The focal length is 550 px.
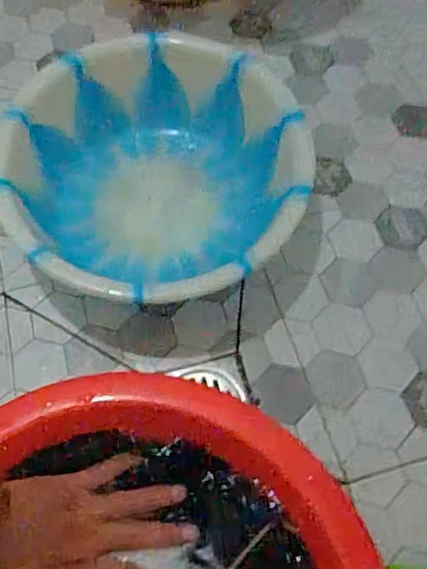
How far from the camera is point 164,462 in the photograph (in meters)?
0.485

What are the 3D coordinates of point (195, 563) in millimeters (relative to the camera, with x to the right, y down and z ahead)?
(-15, 227, 455)

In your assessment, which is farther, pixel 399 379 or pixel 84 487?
pixel 399 379

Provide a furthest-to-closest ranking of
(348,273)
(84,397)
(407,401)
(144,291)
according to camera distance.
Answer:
1. (348,273)
2. (407,401)
3. (144,291)
4. (84,397)

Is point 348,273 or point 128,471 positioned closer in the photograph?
point 128,471

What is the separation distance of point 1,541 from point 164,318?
26.8cm

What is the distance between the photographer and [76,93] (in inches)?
26.62

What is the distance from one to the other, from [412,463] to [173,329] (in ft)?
0.913

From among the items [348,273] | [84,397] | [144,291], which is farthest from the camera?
[348,273]

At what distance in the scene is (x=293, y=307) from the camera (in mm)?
620

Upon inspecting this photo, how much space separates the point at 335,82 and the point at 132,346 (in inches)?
19.10

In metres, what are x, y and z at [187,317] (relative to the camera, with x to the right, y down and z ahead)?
(-0.029, 0.037, 0.613)

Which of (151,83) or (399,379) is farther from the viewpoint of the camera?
(151,83)

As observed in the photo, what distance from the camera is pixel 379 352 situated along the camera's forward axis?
61.2cm

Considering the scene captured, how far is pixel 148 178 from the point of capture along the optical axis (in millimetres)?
718

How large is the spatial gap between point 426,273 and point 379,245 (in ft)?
0.204

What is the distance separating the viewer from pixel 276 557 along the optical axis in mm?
456

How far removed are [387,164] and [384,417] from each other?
33.6 cm

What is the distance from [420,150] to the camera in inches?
29.29

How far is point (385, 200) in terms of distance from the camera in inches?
27.70

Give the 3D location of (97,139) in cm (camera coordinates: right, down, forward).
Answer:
(-15.2, -19.1, 70.7)

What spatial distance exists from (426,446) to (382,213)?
11.08 inches

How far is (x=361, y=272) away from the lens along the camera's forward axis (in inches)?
25.76
